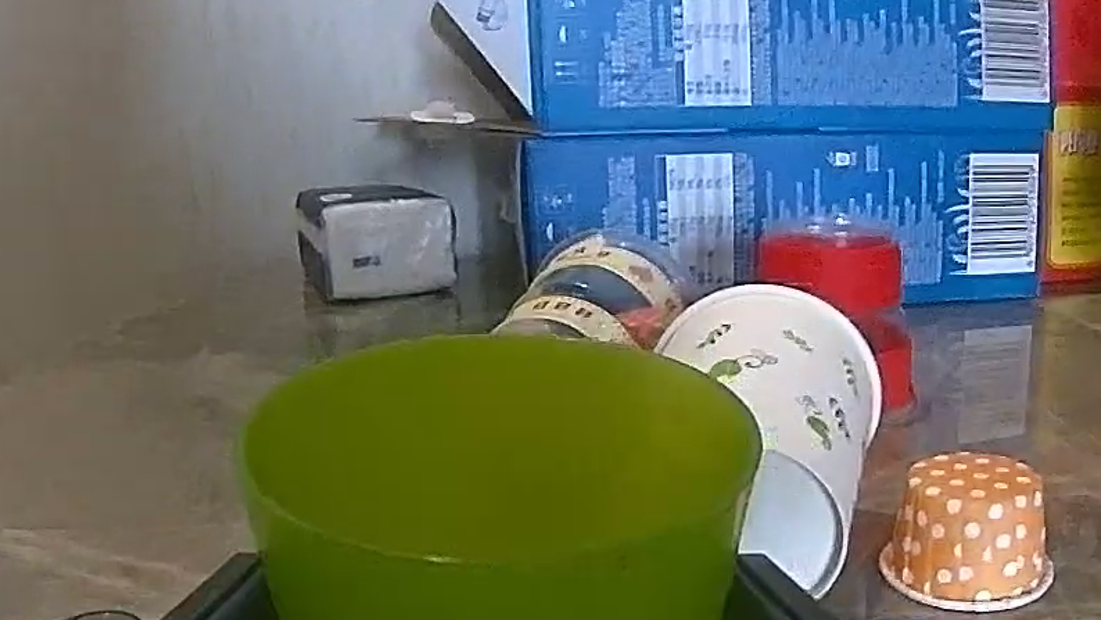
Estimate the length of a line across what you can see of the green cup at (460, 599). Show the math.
Real span ≈ 5.4 cm
Endpoints: (272, 599), (725, 599)
Span in the image = 725 - 272 = 453 px
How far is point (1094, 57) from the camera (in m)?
0.55
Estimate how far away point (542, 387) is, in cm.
15.4
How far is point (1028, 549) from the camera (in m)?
0.23
